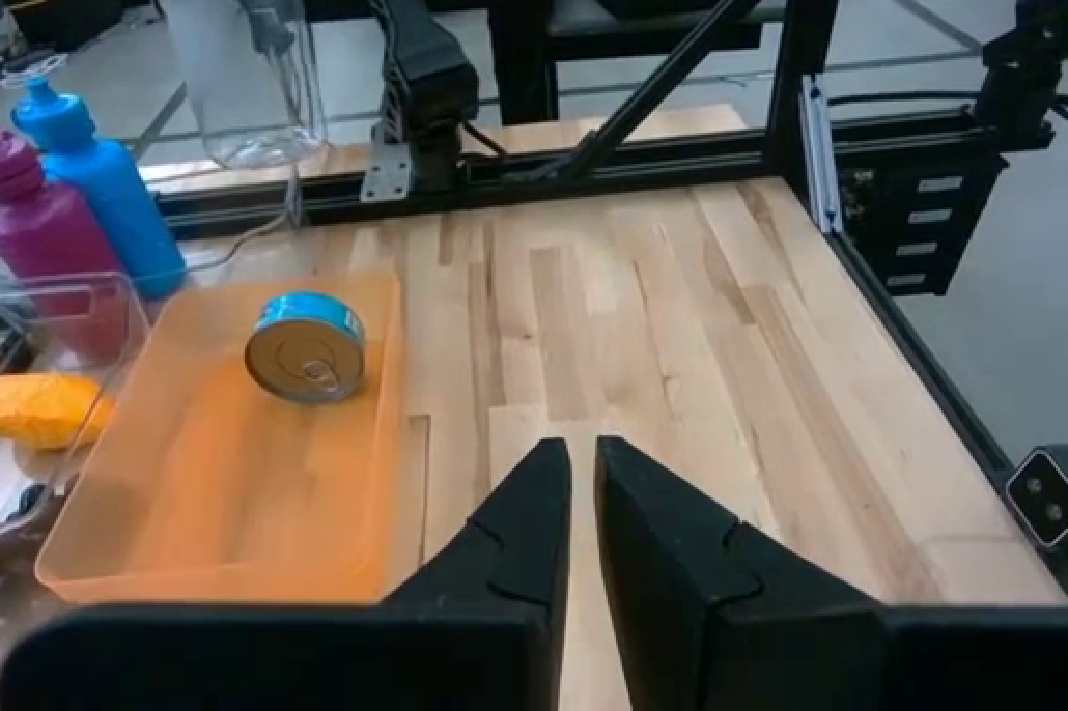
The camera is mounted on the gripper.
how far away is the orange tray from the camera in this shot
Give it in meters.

0.465m

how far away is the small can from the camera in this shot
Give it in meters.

0.481m

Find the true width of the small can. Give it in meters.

0.082m

